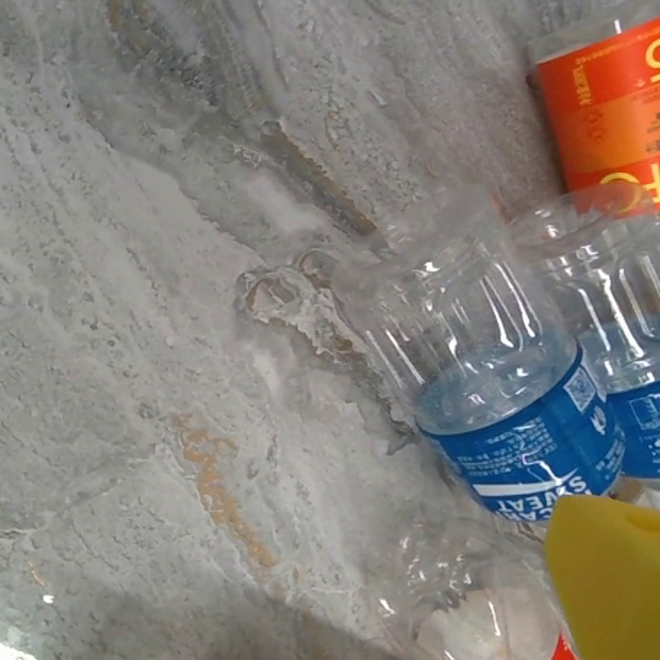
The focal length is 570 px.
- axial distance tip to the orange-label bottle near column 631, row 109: 17.7 centimeters
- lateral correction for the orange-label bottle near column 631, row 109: right
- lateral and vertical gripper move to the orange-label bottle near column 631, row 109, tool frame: 15.2 centimeters right / 4.7 centimeters up
